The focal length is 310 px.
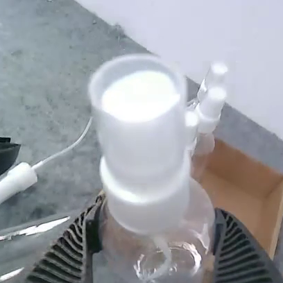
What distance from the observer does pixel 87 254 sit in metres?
0.100

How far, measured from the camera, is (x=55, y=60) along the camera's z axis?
0.487 metres

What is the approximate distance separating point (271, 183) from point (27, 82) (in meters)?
0.337

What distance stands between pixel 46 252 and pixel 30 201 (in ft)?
0.741

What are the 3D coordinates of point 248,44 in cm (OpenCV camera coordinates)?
(15.6, -14.1, 45.1)

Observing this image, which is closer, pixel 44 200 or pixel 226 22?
pixel 44 200

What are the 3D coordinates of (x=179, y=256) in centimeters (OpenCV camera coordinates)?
(1.3, 4.0, 10.8)

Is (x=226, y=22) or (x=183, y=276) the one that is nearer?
(x=183, y=276)

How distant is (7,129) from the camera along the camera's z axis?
36.5 centimetres

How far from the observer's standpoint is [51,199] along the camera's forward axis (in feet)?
1.032

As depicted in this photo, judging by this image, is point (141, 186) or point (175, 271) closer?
point (141, 186)

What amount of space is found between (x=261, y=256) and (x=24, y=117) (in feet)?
1.145

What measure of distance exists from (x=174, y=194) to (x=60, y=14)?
58.2 centimetres

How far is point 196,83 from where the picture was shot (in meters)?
0.536

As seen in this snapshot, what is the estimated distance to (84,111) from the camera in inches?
16.48

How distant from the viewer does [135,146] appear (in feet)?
0.233

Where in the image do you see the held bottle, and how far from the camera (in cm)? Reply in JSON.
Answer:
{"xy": [158, 257], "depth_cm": 10.8}

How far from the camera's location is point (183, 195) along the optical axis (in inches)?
3.67
